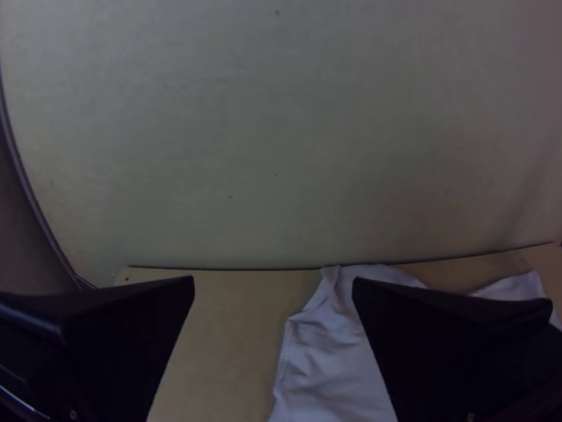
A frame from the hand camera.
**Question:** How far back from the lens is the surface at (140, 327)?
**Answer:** approx. 0.061 m

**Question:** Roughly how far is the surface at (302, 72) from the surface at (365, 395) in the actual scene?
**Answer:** approx. 0.417 m

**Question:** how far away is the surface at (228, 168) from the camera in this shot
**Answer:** approx. 0.362 m

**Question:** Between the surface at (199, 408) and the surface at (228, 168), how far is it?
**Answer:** approx. 0.322 m

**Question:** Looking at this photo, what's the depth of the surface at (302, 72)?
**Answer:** approx. 0.297 m

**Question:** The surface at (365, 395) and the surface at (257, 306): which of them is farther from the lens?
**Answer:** the surface at (257, 306)

